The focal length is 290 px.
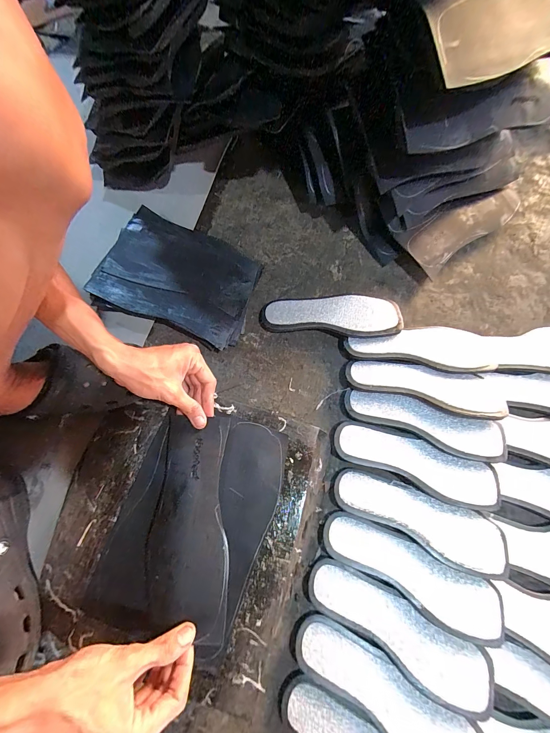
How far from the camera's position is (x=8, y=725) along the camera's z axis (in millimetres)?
222

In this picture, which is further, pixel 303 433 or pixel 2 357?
pixel 303 433

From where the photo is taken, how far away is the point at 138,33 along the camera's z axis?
35.2 centimetres

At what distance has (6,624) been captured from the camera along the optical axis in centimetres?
34.4

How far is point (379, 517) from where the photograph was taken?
1.355 ft

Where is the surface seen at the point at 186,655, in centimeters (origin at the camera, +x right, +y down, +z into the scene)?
(-9.4, 30.4, 30.9)

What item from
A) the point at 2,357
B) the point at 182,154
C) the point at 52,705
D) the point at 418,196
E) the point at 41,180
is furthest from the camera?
the point at 182,154

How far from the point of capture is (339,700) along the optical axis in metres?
0.361

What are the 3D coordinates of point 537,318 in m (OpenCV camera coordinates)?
(0.477, -0.089, 0.532)

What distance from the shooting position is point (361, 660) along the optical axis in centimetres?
36.8

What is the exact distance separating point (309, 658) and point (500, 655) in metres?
0.243

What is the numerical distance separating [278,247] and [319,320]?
0.189m

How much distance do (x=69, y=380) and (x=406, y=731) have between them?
23.37 inches

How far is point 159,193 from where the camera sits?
59.4 centimetres

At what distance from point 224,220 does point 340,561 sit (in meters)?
0.628

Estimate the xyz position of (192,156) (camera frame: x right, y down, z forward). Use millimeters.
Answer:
(-166, -424, 583)

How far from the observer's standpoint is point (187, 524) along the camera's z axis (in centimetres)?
36.0

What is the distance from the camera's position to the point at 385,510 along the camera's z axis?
0.414 m

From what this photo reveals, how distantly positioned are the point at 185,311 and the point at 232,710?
0.526 meters

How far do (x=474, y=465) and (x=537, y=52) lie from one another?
54.5cm

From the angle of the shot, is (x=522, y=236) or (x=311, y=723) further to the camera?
(x=522, y=236)

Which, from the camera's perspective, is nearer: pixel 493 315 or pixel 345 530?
pixel 345 530

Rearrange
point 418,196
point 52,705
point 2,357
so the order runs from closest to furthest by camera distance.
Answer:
point 52,705 → point 2,357 → point 418,196
